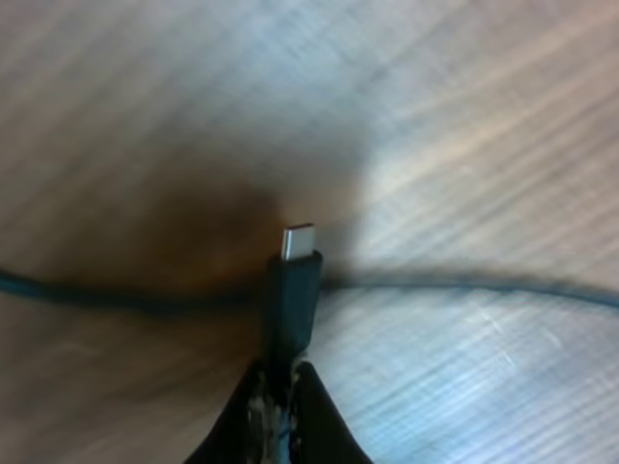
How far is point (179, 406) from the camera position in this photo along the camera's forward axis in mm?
108

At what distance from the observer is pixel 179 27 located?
94mm

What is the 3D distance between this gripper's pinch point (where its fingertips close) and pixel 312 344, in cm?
1.6

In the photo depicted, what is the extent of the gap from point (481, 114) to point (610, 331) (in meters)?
0.069

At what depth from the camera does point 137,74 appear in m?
0.094

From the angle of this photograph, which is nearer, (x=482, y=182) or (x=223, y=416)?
(x=223, y=416)

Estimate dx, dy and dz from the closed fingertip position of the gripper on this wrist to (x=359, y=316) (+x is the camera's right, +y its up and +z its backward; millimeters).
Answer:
(18, 12, -14)

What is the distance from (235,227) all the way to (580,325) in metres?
0.095

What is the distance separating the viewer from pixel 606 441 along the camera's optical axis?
0.121 metres

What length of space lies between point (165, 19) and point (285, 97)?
32 millimetres

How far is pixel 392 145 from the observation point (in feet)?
0.336

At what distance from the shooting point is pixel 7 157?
0.310 ft

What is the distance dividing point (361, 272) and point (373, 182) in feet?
0.075

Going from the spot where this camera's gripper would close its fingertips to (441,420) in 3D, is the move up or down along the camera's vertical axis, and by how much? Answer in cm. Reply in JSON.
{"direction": "down", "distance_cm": 1.8}

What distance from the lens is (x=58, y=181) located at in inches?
3.80

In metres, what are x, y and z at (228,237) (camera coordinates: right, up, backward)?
(-0.020, -0.001, -0.102)

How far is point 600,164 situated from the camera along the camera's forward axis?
10.8cm

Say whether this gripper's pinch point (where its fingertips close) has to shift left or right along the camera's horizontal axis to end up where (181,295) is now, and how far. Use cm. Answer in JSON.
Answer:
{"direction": "left", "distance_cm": 2.6}

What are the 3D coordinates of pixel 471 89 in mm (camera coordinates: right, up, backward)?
(39, 34, -102)

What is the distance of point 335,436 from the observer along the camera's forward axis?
0.061m

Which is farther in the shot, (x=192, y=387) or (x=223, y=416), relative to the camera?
(x=192, y=387)

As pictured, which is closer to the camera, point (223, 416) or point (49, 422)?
point (223, 416)

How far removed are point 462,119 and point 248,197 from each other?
0.181 feet

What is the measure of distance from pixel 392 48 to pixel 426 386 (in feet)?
0.283

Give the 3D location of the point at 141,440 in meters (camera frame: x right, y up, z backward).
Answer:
(-0.045, -0.056, -0.109)
